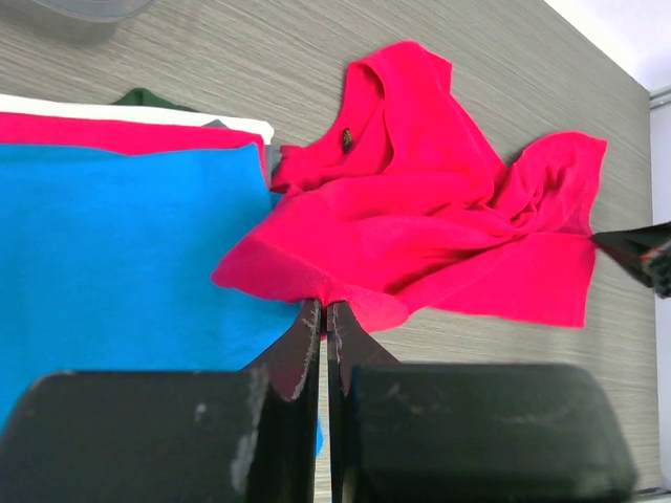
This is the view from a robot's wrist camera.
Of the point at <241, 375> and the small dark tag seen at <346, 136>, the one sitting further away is the small dark tag seen at <346, 136>.
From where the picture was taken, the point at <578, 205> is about 56 centimetres away.
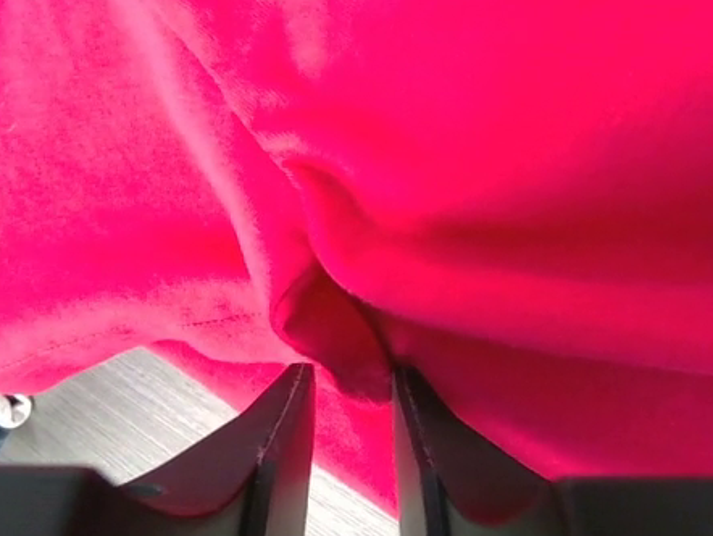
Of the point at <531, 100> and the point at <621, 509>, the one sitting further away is the point at <531, 100>.
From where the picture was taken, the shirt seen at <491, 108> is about 11 centimetres away.
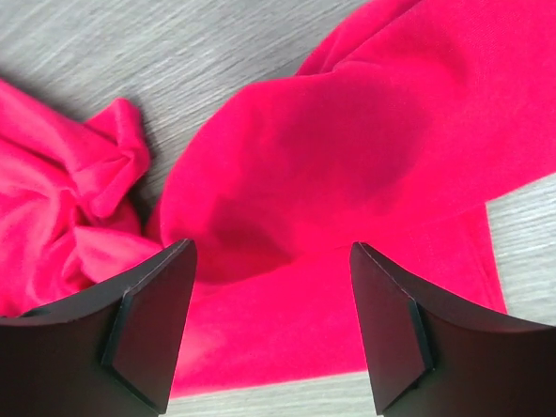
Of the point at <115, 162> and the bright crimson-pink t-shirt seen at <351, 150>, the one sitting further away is the point at <115, 162>.
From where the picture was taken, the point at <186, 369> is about 23 centimetres away.
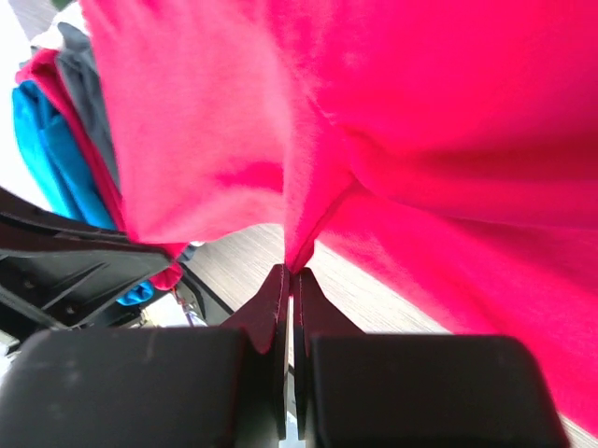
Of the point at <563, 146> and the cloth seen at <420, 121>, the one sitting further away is the cloth seen at <420, 121>.
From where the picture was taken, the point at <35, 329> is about 23 centimetres away.
